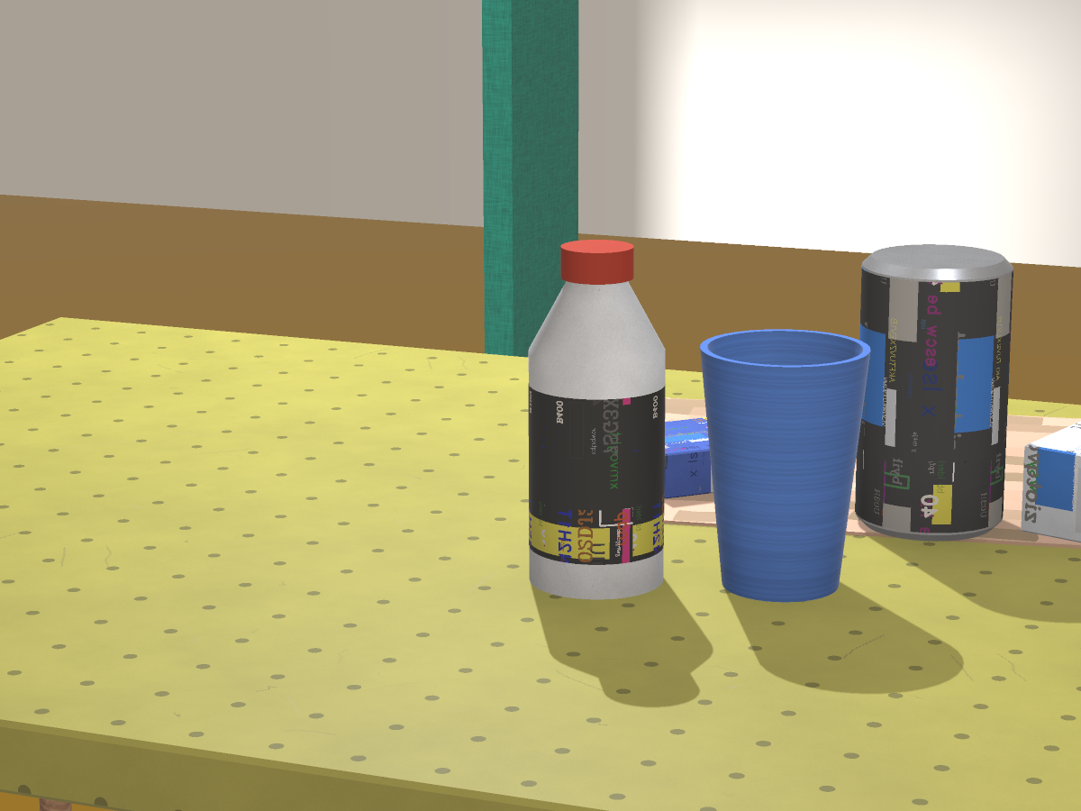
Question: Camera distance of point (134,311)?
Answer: ~5.281 m

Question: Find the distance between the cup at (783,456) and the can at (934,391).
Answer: ~0.110 m

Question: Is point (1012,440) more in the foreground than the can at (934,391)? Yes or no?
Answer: No

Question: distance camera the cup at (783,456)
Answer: ~1.051 m

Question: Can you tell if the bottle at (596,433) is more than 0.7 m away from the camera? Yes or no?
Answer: Yes

